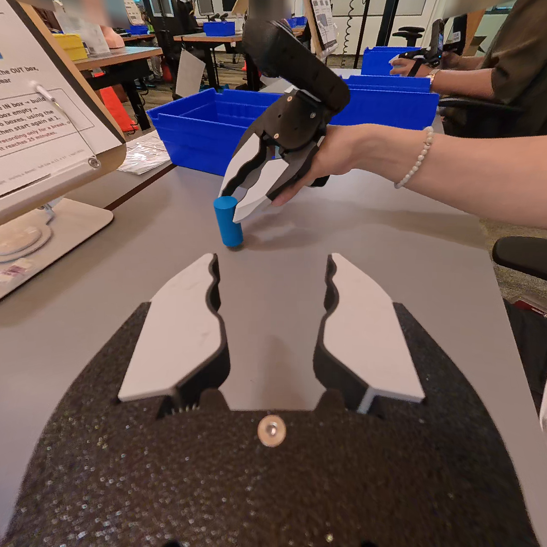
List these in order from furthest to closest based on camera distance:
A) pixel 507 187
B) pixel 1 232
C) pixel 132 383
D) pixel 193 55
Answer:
pixel 193 55 → pixel 1 232 → pixel 507 187 → pixel 132 383

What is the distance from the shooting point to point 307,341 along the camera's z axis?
236mm

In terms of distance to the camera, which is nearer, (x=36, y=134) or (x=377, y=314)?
(x=377, y=314)

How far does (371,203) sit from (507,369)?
0.28 m

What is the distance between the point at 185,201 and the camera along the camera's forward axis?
0.42 meters

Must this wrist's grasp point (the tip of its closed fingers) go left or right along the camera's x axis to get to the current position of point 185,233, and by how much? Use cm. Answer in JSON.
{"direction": "left", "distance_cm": 13.6}

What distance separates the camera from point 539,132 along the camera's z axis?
0.72m

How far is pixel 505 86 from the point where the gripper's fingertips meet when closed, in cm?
101.9

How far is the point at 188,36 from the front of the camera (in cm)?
251.6

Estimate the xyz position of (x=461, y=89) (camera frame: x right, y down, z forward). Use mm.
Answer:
(614, -601, 751)

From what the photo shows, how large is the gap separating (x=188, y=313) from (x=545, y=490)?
0.885ft

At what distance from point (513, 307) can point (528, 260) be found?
89 millimetres

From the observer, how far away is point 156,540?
0.04 meters

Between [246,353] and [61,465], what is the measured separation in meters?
0.19

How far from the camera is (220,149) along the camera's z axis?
424mm

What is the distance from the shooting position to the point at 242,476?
0.140 feet

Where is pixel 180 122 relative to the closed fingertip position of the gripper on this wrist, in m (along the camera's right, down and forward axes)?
(-0.168, -0.263, 0.271)

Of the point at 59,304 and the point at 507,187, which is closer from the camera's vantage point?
the point at 507,187

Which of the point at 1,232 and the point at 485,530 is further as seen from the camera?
the point at 1,232

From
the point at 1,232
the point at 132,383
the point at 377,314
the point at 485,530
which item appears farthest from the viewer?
the point at 1,232

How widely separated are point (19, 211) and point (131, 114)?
416.7cm

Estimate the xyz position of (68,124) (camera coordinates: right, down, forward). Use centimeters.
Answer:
(-25.0, -18.2, 28.0)

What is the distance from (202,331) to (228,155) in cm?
42.5

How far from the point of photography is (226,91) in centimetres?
54.2

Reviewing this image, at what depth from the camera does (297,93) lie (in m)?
0.24

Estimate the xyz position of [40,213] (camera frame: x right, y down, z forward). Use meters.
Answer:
(-0.393, -0.101, 0.386)

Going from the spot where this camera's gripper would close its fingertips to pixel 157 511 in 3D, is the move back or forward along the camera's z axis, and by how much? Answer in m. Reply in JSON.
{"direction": "back", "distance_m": 0.104}
